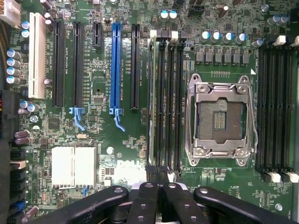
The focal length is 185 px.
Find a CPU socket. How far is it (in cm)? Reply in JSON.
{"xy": [220, 121], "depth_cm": 20.5}
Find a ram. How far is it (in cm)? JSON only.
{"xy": [151, 102], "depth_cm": 20.3}
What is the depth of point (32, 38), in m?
0.184
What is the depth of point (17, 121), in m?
0.193
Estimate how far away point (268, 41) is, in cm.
19.6
